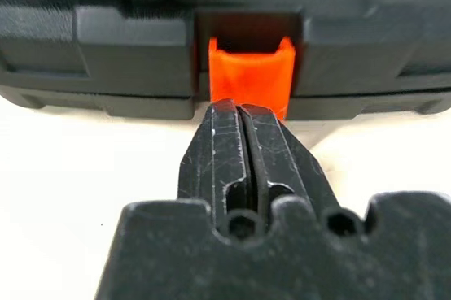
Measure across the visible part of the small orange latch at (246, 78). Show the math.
True size ≈ 2.9 cm
Opposite edges: (209, 78), (292, 78)
Size in pixels = 292 − 209 = 83 px
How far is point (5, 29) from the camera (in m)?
0.104
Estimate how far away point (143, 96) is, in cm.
12.8
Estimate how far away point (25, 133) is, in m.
0.155
